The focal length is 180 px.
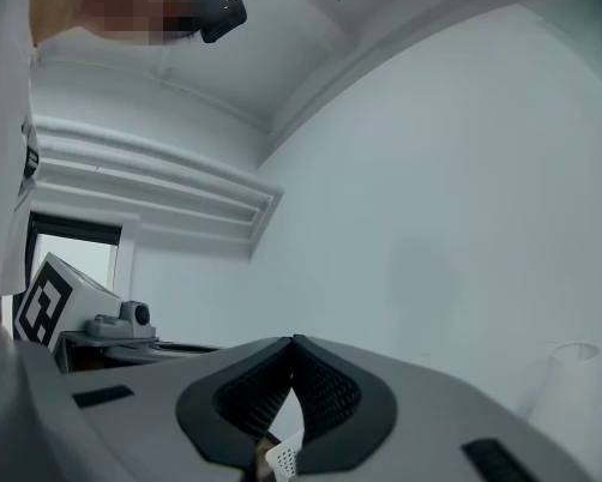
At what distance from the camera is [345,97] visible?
0.998 metres

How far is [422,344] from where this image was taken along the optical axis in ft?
1.752

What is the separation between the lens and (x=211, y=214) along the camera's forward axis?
1423 mm

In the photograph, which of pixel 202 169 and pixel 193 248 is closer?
pixel 202 169

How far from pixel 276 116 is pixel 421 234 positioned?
6.871ft

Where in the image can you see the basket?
[287,458]

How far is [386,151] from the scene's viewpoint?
2.507ft

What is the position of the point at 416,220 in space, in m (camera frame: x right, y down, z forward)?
(0.450, -0.085, 0.640)

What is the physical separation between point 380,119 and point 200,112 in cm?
171.7

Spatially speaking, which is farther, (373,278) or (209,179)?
(209,179)

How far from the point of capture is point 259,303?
1349 mm

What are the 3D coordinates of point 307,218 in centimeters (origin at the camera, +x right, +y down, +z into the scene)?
(4.0, -13.6, 110.0)

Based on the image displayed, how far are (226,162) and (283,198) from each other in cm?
75.8

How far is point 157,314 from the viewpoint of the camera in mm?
994

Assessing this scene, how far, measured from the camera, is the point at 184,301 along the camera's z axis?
113.6 cm

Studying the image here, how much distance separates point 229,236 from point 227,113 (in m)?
1.407

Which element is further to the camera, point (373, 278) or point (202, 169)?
point (202, 169)

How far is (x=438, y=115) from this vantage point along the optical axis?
58.6 cm
